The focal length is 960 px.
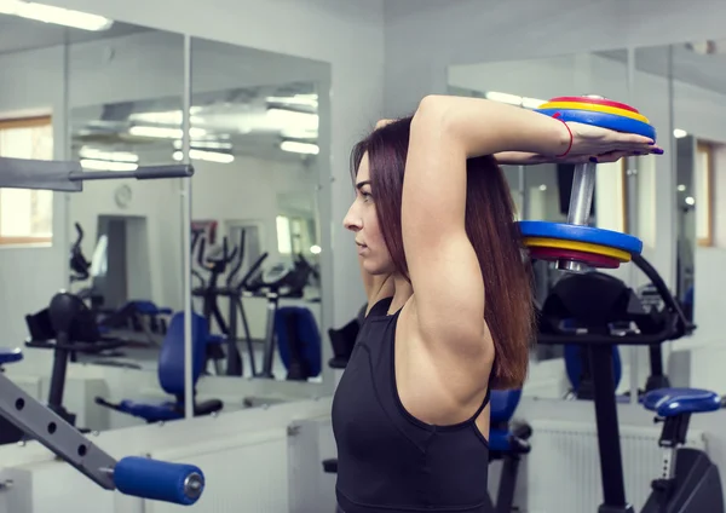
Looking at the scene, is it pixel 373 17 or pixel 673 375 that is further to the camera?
pixel 373 17

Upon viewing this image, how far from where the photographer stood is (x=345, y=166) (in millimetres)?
4465

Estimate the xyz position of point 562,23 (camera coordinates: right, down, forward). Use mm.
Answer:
(884, -1034, 4266)

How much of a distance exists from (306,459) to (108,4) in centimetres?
204

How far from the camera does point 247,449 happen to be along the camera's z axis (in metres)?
3.88

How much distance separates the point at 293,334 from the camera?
4355 millimetres

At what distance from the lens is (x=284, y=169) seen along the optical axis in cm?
433

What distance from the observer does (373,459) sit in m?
1.28

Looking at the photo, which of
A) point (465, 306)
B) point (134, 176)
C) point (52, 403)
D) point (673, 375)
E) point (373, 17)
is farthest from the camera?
point (373, 17)

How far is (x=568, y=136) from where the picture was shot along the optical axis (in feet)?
4.21

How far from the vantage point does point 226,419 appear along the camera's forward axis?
4.00 metres

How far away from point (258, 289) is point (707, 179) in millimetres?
1951

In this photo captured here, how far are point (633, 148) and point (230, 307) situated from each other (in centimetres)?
294

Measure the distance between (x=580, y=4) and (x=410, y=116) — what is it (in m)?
3.12

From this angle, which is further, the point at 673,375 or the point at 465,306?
the point at 673,375

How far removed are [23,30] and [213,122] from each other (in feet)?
3.08

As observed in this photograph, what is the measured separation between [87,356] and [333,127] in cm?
160

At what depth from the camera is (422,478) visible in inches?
49.9

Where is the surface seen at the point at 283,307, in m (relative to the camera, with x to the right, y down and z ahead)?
(-0.36, 0.23, 4.32)

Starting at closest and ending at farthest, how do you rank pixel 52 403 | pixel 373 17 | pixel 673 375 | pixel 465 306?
pixel 465 306 → pixel 52 403 → pixel 673 375 → pixel 373 17

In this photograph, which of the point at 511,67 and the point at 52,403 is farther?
the point at 511,67

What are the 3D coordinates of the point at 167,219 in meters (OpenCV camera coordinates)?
(-0.80, -0.15, 3.93)

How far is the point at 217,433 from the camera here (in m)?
3.93
